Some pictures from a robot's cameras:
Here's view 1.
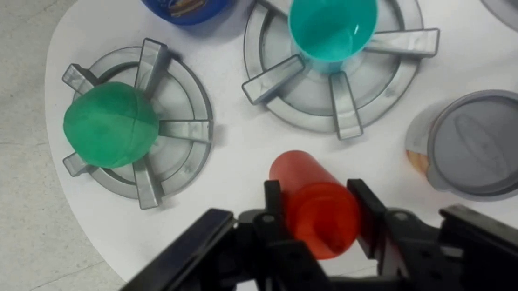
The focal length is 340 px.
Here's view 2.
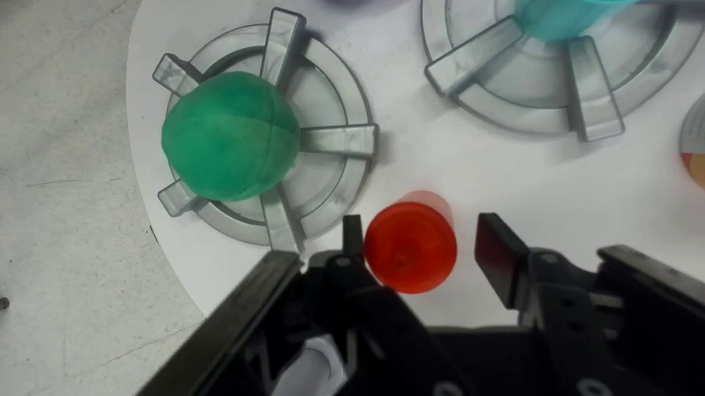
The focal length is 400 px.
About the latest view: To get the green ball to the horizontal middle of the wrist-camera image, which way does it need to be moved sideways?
right
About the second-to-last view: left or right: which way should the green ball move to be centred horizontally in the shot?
right
